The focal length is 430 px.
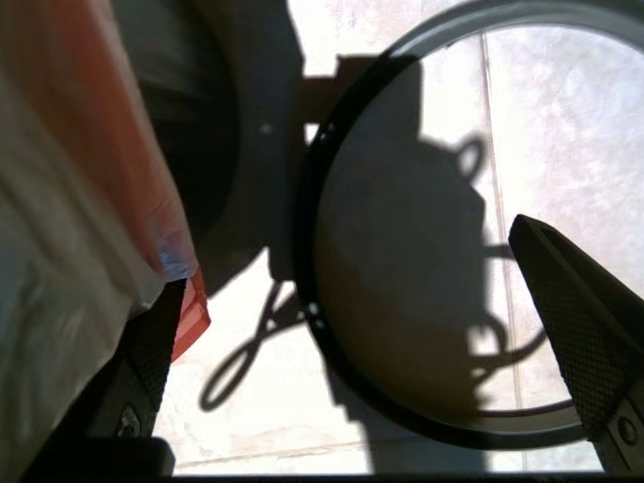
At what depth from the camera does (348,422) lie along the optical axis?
28.5 centimetres

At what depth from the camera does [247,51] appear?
23.2cm

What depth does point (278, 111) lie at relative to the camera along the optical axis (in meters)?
0.24

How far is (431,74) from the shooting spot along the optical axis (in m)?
0.22

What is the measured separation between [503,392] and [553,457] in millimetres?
62

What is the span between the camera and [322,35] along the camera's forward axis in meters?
0.23

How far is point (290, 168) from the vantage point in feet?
0.81

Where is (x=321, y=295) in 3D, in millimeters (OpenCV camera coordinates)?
(-1, 32, 261)

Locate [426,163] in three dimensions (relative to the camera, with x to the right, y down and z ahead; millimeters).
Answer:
(56, -43, 237)

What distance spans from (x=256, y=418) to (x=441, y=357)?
0.13m

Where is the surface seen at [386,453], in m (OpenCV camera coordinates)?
(0.043, 0.141, 0.288)

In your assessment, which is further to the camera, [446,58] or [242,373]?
[242,373]

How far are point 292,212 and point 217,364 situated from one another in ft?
0.37

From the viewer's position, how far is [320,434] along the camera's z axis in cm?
28.8

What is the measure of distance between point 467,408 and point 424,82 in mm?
199

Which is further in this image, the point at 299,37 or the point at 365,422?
the point at 365,422

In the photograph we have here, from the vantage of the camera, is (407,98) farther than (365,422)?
No

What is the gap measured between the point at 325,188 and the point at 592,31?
15.3 cm

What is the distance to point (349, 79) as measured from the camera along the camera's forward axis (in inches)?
9.16

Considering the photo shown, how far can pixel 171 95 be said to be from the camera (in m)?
0.22

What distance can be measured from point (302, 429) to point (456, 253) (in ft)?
0.50
